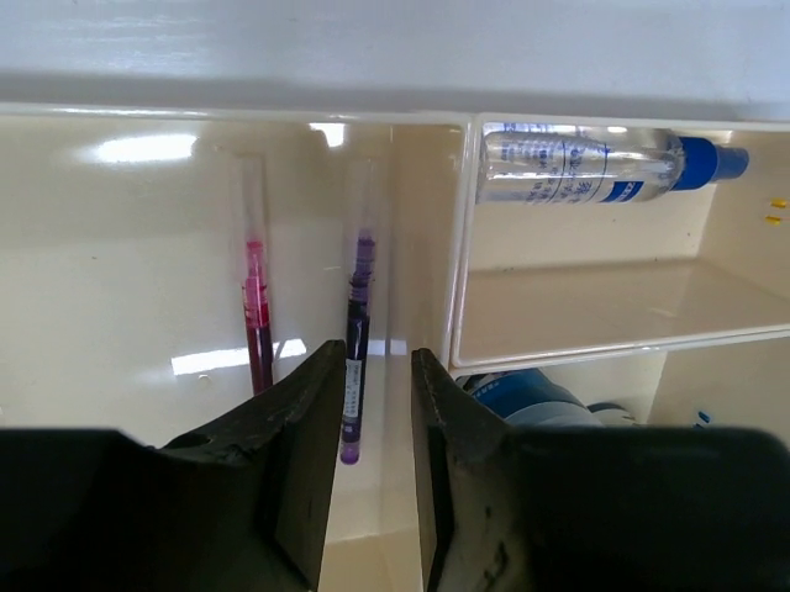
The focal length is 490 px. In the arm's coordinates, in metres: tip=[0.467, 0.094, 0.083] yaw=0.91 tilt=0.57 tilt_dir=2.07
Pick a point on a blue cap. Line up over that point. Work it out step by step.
Blue cap: at (698, 163)
Where the gripper would land: (346, 291)
Offset right in the picture ≈ 0.142 m
Offset up in the picture ≈ 0.052 m
Picture right, in the arm's axes = (cos(yaw), sin(yaw)) = (cos(0.91), sin(0.91)) = (0.614, 0.790)
Picture up, in the arm's axes = (-sin(yaw), cos(yaw)) = (-0.790, 0.614)
Move = offset right · picture right + offset up · picture up = 0.142 · (0.614, 0.790) + 0.052 · (-0.790, 0.614) = (0.046, 0.144) m
New position = tip + move = (0.467, 0.094) + (0.046, 0.144) = (0.513, 0.238) m
Length of the move = √(0.046² + 0.144²) = 0.151 m
Lined up already (within 0.02 m)? 0.151 ≥ 0.02, so no
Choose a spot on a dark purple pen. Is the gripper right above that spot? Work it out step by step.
Dark purple pen: at (357, 358)
Where the gripper would land: (346, 291)
Offset right in the picture ≈ 0.003 m
Offset up in the picture ≈ -0.030 m
Picture right, in the arm's axes = (cos(yaw), sin(yaw)) = (cos(0.91), sin(0.91)) = (0.614, 0.790)
Picture up, in the arm's axes = (-sin(yaw), cos(yaw)) = (-0.790, 0.614)
Move = offset right · picture right + offset up · picture up = 0.003 · (0.614, 0.790) + (-0.030) · (-0.790, 0.614) = (0.026, -0.016) m
New position = tip + move = (0.467, 0.094) + (0.026, -0.016) = (0.493, 0.078) m
Length of the move = √(0.026² + (-0.016)²) = 0.031 m
Lined up (within 0.02 m)? 0.031 ≥ 0.02, so no
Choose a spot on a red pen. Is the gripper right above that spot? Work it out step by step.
Red pen: at (258, 331)
Where the gripper would land: (346, 291)
Offset right in the picture ≈ -0.037 m
Offset up in the picture ≈ -0.015 m
Picture right, in the arm's axes = (cos(yaw), sin(yaw)) = (cos(0.91), sin(0.91)) = (0.614, 0.790)
Picture up, in the arm's axes = (-sin(yaw), cos(yaw)) = (-0.790, 0.614)
Move = offset right · picture right + offset up · picture up = -0.037 · (0.614, 0.790) + (-0.015) · (-0.790, 0.614) = (-0.011, -0.038) m
New position = tip + move = (0.467, 0.094) + (-0.011, -0.038) = (0.456, 0.056) m
Length of the move = √((-0.011)² + (-0.038)²) = 0.040 m
Lined up (within 0.02 m)? 0.040 ≥ 0.02, so no
